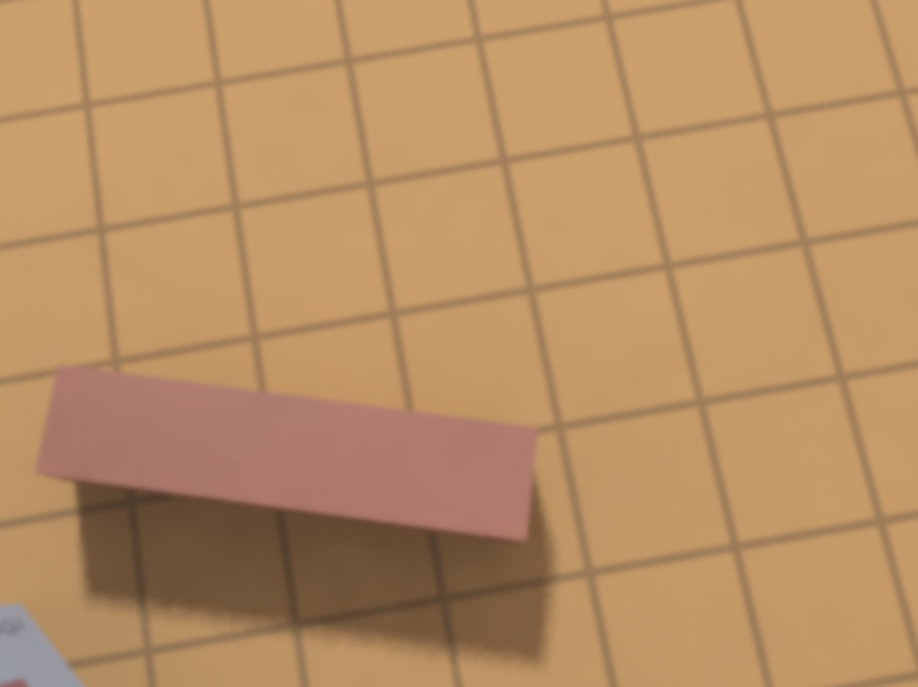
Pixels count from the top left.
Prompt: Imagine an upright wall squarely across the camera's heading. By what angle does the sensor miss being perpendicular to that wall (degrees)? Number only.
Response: 12

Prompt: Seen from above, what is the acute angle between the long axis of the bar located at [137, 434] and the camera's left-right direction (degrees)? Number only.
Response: 7

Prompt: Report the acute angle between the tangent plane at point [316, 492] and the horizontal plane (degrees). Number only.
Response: 0

